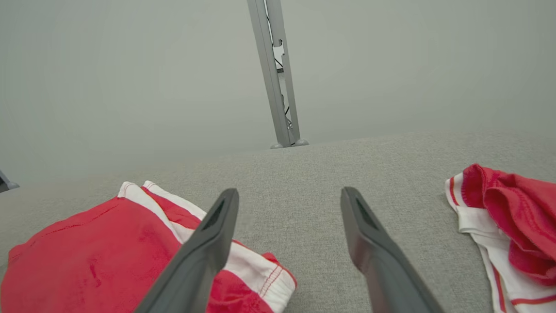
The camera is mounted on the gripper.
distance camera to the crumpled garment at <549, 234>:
5.9 in
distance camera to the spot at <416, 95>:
25.3 in
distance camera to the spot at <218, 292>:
6.1 in
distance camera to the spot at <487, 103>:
24.9 in
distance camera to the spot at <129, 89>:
27.3 in
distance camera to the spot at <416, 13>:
22.1 in
